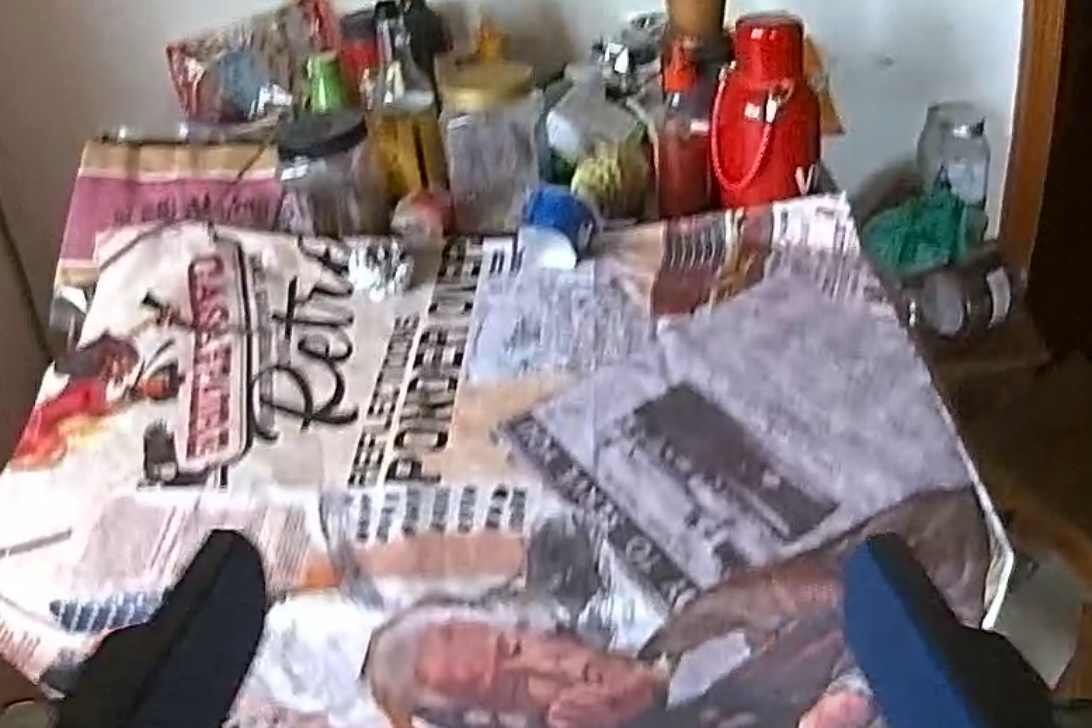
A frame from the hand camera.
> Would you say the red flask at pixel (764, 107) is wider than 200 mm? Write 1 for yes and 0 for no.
0
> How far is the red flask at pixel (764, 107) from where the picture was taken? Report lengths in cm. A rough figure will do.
73 cm
